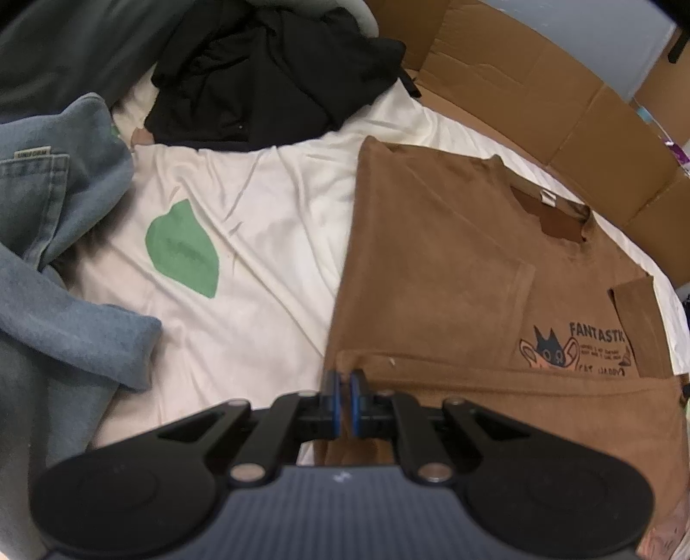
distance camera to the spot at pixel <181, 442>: 7.5 centimetres
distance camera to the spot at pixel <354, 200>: 25.8 centimetres
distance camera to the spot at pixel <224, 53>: 24.5 centimetres
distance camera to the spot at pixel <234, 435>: 8.0 centimetres
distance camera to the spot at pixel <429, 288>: 24.1 centimetres
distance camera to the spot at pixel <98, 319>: 14.0 centimetres
